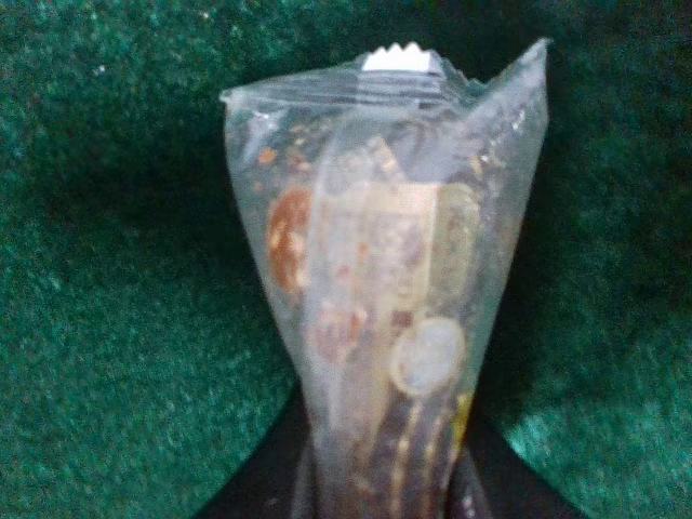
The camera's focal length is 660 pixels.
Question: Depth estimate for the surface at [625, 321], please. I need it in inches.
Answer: Roughly 5 in.

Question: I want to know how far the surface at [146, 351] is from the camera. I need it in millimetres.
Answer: That's 135 mm.

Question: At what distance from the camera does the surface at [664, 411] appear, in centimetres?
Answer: Its depth is about 12 cm.

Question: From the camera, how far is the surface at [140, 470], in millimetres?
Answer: Around 140 mm.

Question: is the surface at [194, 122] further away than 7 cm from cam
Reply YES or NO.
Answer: YES

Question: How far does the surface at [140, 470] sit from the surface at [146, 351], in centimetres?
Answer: It comes to 3 cm.

